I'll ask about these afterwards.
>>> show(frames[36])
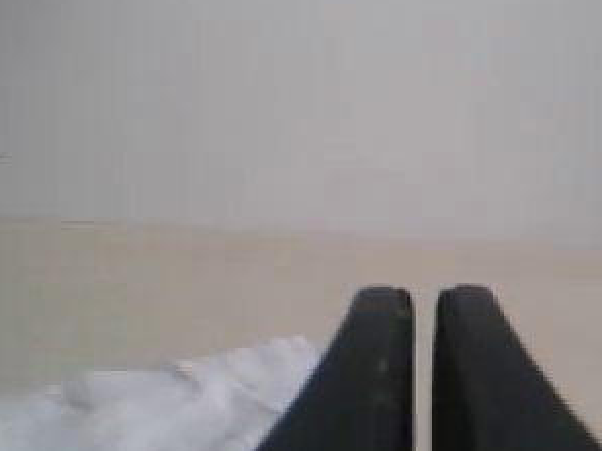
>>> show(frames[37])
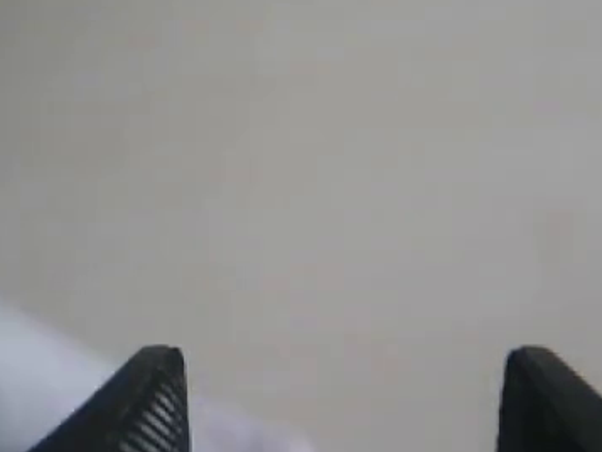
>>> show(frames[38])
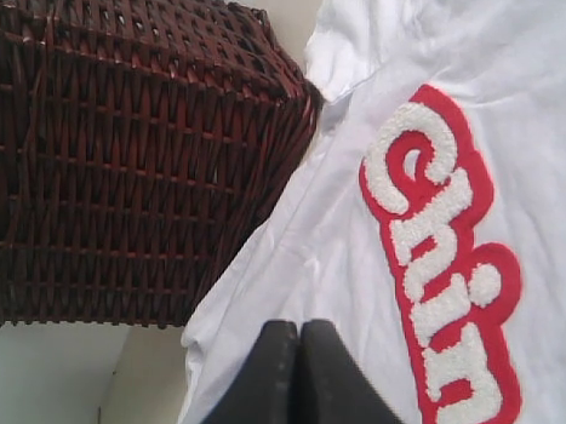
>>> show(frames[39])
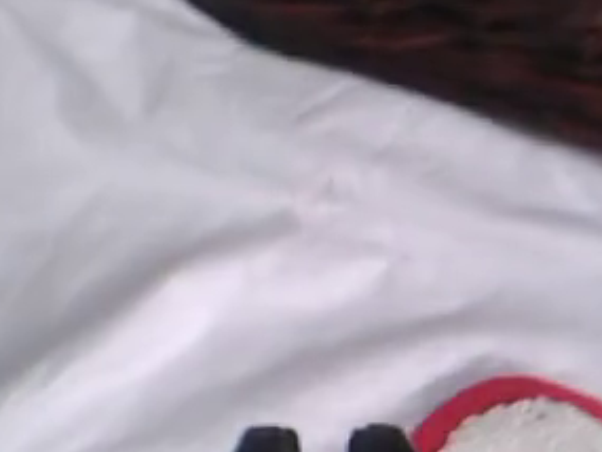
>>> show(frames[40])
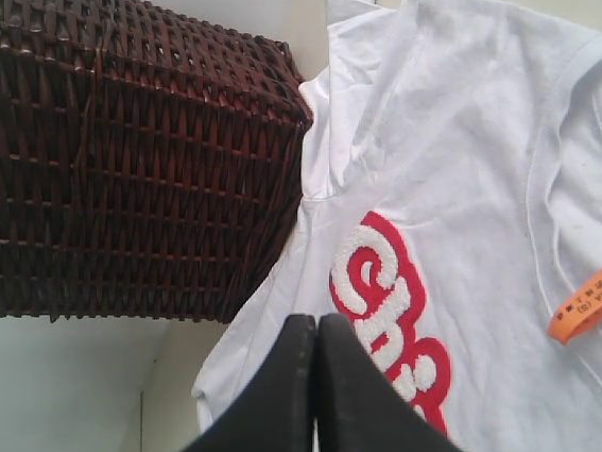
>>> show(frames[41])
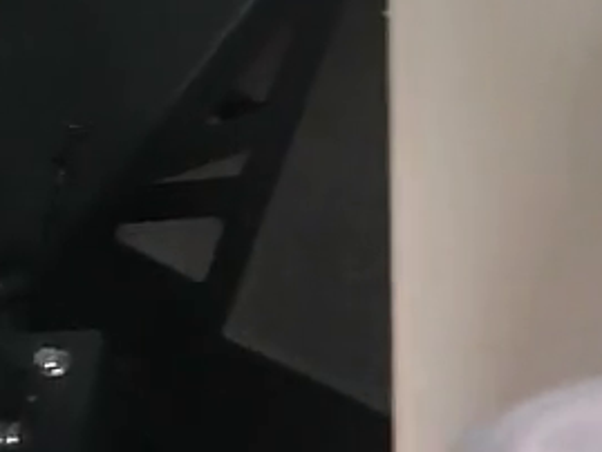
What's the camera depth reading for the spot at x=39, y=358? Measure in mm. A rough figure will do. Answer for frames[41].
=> 342 mm
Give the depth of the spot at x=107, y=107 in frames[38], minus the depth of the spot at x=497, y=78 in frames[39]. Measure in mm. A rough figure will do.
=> 86 mm
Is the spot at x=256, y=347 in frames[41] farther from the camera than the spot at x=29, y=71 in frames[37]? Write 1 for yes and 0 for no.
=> 1
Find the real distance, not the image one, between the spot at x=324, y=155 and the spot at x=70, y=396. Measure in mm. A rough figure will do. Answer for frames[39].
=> 112 mm
